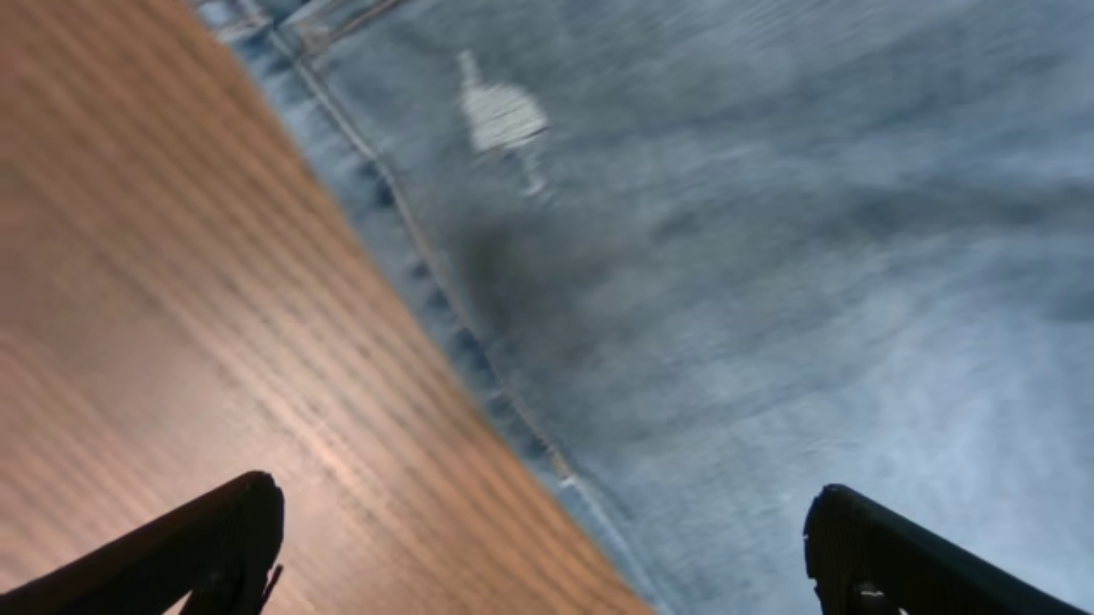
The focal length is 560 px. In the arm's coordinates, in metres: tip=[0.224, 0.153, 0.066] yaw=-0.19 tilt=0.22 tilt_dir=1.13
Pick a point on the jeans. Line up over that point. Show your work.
Jeans: pixel (771, 257)
Where the gripper would land: (531, 361)
Gap right in the picture ≈ 0.071 m
Gap up in the picture ≈ 0.032 m
Picture right, in the arm's axes = (cos(yaw), sin(yaw)) = (cos(-0.19), sin(-0.19)) = (0.982, -0.189)
Picture up, in the arm's axes = (-sin(yaw), cos(yaw)) = (0.189, 0.982)
Move = gap right · picture right + gap up · picture up = 0.071 · (0.982, -0.189) + 0.032 · (0.189, 0.982) = (0.076, 0.018) m
Goal = tip + move = (0.224, 0.153) + (0.076, 0.018) = (0.300, 0.171) m
Length of the move = √(0.076² + 0.018²) = 0.078 m
Already lined up (within 0.02 m)? 0.078 ≥ 0.02, so no
